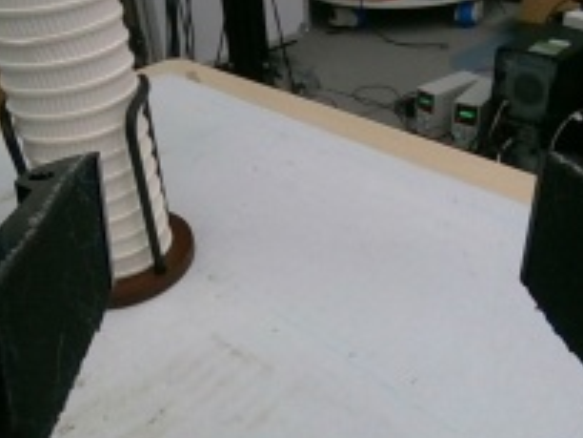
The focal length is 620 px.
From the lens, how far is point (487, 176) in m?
0.52

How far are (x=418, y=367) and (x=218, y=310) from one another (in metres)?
0.13

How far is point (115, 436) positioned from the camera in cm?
31.5

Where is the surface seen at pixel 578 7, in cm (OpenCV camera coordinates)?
(78.2, -57.7, 172.1)

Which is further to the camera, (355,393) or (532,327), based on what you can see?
(532,327)

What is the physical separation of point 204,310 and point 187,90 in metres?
0.38

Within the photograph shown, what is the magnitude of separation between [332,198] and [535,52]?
1.24m

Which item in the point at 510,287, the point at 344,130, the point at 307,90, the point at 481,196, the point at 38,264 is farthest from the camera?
the point at 307,90

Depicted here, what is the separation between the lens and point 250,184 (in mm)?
521

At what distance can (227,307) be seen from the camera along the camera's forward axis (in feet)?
1.29

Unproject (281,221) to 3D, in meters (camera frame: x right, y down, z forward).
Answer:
(-0.008, 0.002, 0.471)

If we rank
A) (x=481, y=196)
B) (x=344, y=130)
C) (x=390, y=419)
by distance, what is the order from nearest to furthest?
(x=390, y=419) → (x=481, y=196) → (x=344, y=130)

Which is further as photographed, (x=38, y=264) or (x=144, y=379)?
(x=144, y=379)

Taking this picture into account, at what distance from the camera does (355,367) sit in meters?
0.34

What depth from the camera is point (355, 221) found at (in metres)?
0.47

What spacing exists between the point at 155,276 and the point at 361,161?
21.8 cm

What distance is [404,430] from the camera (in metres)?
0.31

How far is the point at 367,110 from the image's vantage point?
2.21 meters

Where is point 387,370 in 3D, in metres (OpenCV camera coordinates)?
(0.052, 0.083, 0.343)

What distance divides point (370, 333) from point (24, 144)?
0.759 feet

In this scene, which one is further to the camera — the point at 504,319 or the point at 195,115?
the point at 195,115

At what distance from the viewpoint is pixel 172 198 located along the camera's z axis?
0.51 metres
